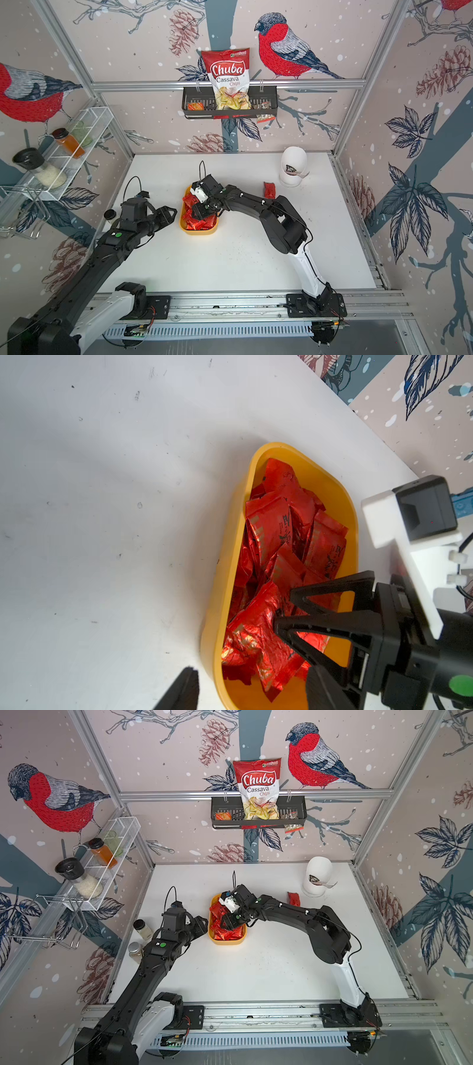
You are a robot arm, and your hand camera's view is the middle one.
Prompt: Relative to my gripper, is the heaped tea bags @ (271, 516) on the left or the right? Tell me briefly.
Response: The heaped tea bags @ (271, 516) lie to the gripper's right.

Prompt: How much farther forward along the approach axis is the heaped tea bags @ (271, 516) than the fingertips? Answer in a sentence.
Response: The forward offset of the heaped tea bags @ (271, 516) from the gripper's fingertips along the tool axis is 13.1 centimeters.

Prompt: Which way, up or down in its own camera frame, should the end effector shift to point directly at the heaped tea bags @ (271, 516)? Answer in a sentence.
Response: In the camera picture, the jaws need to travel toward the heaped tea bags @ (271, 516) by going up.

